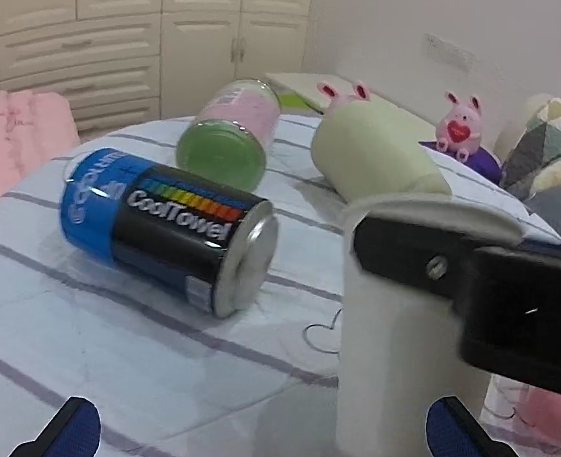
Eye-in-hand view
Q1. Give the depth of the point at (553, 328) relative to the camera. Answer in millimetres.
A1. Approximately 53 mm.

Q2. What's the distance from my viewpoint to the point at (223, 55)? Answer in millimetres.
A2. The camera is 1888 mm from the point at (223, 55).

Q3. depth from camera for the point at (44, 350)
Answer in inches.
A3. Around 6.5 in.

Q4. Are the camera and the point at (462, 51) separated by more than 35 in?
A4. Yes.

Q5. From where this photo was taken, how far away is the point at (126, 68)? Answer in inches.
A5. Close to 66.2 in.

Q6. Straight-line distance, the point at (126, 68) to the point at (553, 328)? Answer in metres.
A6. 1.966 m

